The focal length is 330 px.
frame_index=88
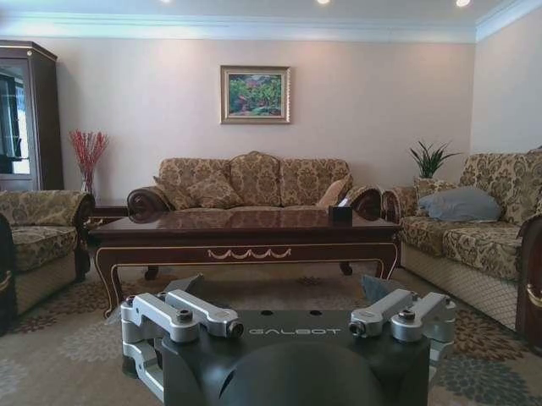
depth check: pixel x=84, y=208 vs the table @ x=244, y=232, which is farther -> pixel x=84, y=208
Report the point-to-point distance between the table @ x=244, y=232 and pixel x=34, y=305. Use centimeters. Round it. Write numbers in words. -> one hundred forty centimetres
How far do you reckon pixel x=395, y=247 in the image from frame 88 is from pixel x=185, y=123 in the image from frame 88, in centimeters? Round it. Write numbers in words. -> two hundred seventy-six centimetres
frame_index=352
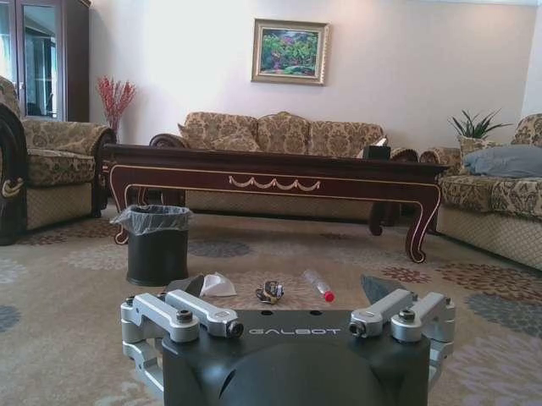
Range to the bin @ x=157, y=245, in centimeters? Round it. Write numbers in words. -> one hundred fifteen centimetres
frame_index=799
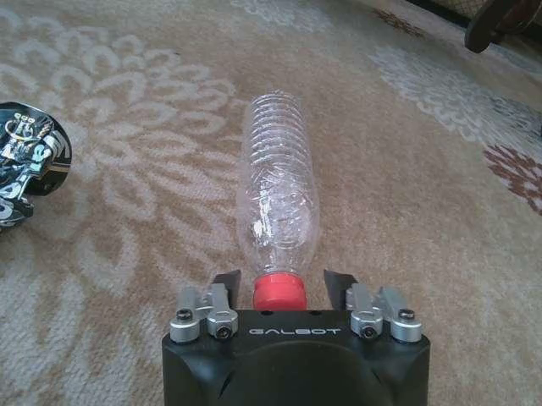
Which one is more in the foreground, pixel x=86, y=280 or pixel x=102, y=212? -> pixel x=86, y=280
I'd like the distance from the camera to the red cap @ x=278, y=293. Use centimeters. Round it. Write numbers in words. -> nineteen centimetres
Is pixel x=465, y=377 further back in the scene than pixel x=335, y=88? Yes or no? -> no
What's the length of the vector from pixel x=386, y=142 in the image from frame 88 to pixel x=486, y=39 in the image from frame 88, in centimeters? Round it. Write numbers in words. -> one hundred fifty-six centimetres
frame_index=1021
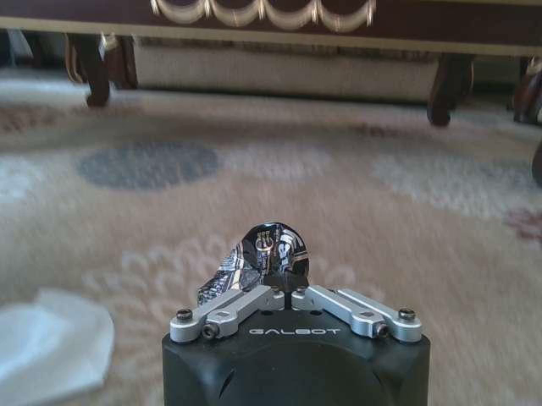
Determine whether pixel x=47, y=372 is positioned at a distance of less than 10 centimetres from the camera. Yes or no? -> no
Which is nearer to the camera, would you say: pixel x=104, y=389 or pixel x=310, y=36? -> pixel x=104, y=389
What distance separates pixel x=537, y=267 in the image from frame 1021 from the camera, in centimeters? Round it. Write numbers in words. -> fifty-three centimetres
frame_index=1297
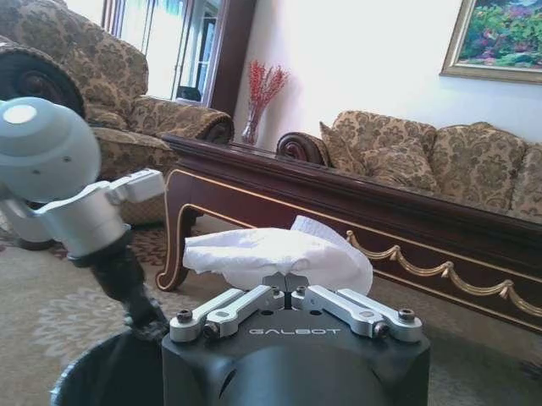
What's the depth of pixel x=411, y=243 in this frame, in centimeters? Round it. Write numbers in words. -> seventy-three centimetres
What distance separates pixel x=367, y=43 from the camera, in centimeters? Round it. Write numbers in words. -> two hundred seventy-four centimetres
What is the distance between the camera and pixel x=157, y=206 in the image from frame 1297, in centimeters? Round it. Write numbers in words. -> one hundred sixty-four centimetres
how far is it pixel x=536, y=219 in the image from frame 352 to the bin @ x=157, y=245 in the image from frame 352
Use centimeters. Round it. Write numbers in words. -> one hundred sixty-nine centimetres
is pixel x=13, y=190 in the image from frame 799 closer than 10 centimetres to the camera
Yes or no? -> no
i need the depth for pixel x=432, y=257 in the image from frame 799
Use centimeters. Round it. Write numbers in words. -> thirty-two centimetres
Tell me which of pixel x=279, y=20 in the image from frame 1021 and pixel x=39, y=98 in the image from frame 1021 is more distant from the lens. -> pixel x=39, y=98 in the image from frame 1021
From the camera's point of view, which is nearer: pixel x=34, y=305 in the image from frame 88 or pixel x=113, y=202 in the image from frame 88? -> pixel x=34, y=305 in the image from frame 88
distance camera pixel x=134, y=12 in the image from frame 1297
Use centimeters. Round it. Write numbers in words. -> three hundred thirty-six centimetres
